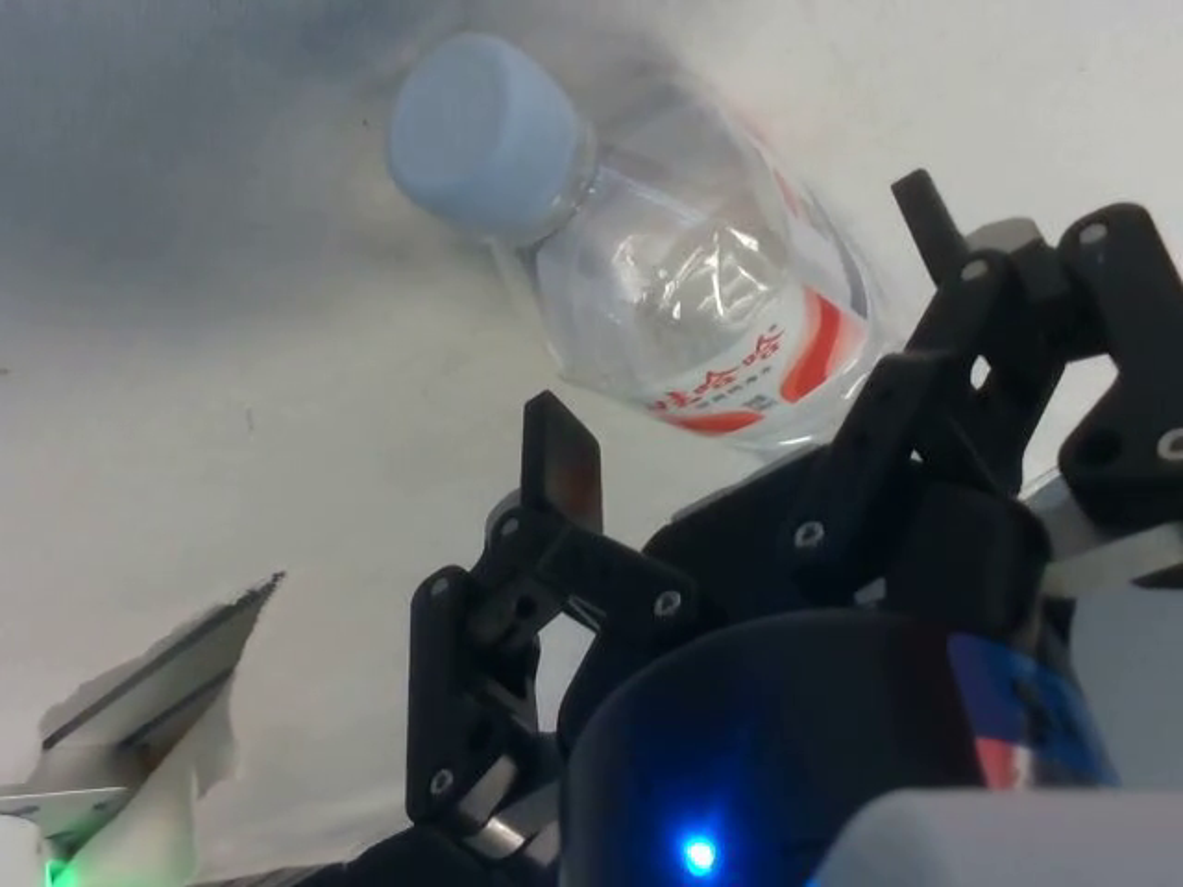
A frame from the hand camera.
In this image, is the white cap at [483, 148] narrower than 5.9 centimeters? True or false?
true
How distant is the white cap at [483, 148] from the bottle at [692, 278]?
5.4 centimeters
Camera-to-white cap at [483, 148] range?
19.0 centimeters
